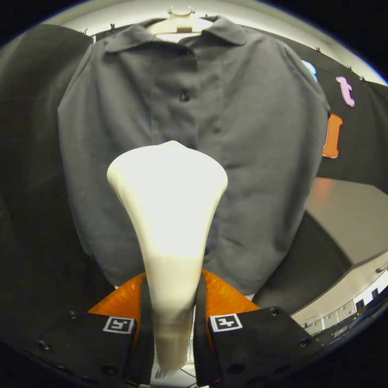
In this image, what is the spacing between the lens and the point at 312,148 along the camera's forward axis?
25.3 cm

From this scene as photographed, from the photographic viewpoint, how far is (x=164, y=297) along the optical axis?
0.331 feet

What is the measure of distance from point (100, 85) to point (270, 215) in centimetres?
42.1

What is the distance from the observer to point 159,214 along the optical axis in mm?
119

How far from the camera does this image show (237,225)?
31.3cm

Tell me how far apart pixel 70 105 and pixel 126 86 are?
13.4 cm

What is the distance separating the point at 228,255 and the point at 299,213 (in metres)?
0.170

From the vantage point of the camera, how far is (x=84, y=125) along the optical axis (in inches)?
10.05

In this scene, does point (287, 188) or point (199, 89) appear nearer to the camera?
point (199, 89)

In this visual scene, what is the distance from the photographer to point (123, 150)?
10.41 inches

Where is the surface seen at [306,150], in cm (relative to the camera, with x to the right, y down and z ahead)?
(21.0, -9.0, 26.0)

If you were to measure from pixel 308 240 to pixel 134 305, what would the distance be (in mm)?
297

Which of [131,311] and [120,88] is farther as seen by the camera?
[120,88]

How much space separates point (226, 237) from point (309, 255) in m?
0.172

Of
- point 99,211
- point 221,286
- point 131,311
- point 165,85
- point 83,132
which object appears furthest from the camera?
point 99,211

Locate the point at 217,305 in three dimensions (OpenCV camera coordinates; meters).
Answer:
(0.017, 0.079, 0.085)

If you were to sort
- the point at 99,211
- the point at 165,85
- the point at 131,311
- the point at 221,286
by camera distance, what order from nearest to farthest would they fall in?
1. the point at 131,311
2. the point at 221,286
3. the point at 165,85
4. the point at 99,211

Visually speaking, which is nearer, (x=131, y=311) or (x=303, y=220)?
(x=131, y=311)

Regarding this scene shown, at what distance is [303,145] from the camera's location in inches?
10.24

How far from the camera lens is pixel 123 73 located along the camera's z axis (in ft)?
0.706

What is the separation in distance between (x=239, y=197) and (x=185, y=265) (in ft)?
0.703

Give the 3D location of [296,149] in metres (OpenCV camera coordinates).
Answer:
(0.190, -0.094, 0.266)

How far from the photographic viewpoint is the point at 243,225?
0.312 metres
